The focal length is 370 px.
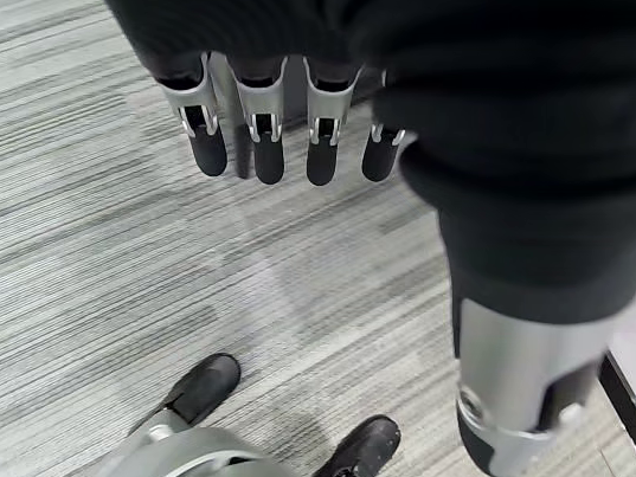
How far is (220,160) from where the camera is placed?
169 millimetres

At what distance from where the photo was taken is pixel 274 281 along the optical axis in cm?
62.4

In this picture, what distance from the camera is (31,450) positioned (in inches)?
19.97

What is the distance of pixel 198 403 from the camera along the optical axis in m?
0.529

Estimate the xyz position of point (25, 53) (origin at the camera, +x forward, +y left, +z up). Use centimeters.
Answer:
(64.5, 49.7, 31.3)

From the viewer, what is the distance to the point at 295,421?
0.570m

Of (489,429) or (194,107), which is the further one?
(194,107)

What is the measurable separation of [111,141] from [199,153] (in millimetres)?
574

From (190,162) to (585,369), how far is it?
0.662m

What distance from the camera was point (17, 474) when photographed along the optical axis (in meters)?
0.497

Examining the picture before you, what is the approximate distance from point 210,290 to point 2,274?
0.999ft

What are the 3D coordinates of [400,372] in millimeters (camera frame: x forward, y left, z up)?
(620, -142, -229)

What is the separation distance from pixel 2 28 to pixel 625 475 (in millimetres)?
1355

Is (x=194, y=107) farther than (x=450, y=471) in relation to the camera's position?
No

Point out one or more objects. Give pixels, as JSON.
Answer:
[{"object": "grey striped floor", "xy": [75, 226]}]

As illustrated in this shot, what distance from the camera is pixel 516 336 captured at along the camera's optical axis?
6.2 cm

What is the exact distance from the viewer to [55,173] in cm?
60.7

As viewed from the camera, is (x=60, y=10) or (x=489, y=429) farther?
(x=60, y=10)
